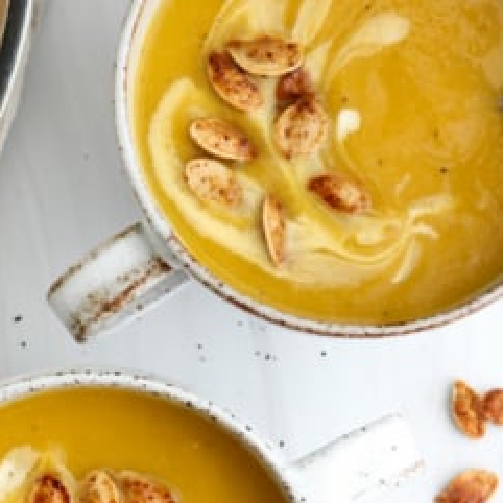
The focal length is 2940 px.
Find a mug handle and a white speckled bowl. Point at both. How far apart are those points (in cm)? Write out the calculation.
Mug handle: pixel (355, 466), depth ≈ 74.7 cm
White speckled bowl: pixel (301, 493), depth ≈ 74.7 cm
Difference across the image ≈ 1.5 cm
Depth difference = 74.7 − 74.7 = 0.0 cm
Distance = √(difference across the image² + depth difference²) = √(1.5² + 0.0²) = 1.5 cm
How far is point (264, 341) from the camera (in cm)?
82.2
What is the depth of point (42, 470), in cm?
75.6
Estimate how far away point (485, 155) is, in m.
0.775
